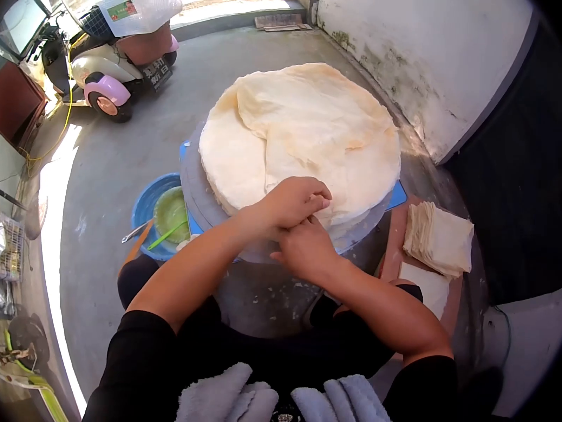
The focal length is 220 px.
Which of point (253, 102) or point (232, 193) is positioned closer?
point (232, 193)

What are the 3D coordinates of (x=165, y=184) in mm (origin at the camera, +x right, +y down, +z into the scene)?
(-475, -106, 796)

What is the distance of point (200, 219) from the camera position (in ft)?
1.713

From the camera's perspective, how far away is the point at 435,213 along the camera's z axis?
0.578 metres

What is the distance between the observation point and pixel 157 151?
959 millimetres

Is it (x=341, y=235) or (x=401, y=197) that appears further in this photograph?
(x=401, y=197)

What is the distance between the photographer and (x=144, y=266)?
37.8 cm

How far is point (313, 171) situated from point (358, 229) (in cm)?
18.7

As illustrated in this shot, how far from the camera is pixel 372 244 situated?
0.856 meters

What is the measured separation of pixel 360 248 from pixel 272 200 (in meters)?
0.634

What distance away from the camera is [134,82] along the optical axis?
96.6 cm

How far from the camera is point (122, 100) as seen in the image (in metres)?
0.870

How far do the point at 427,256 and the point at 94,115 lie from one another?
212.3cm

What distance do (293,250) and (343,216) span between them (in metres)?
0.134

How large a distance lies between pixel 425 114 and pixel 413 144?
203 mm

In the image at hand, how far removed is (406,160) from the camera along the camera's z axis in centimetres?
105.1

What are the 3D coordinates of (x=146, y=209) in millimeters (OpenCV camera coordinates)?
(-559, -2, 775)

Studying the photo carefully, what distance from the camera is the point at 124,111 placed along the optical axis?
963 mm

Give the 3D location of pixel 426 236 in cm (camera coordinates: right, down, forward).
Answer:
(46.1, 8.7, 56.7)

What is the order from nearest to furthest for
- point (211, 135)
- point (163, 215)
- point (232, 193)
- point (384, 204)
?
point (232, 193) → point (211, 135) → point (384, 204) → point (163, 215)

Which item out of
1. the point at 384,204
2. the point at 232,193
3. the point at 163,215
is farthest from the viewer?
the point at 163,215

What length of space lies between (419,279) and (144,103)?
69.74 inches
